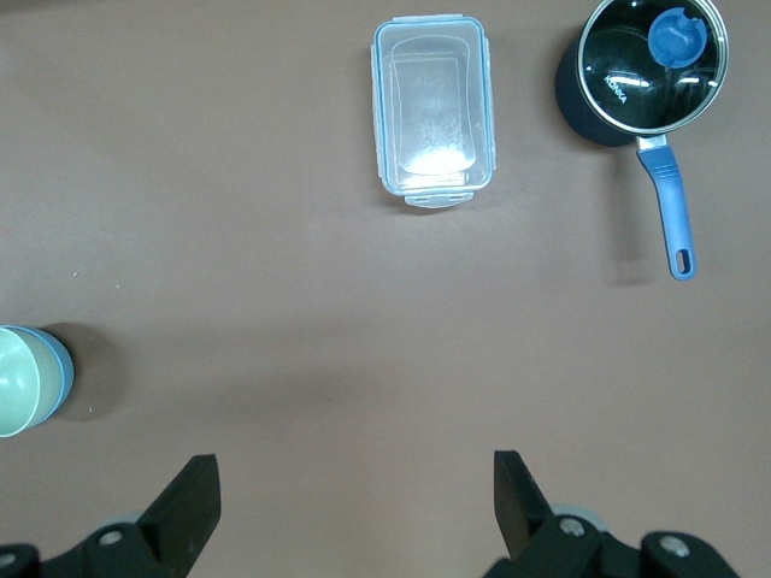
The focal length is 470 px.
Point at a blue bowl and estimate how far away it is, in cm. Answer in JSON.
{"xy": [63, 373], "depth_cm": 58.7}
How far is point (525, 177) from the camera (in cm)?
61.6
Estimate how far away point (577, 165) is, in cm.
61.5
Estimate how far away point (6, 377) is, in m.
0.56
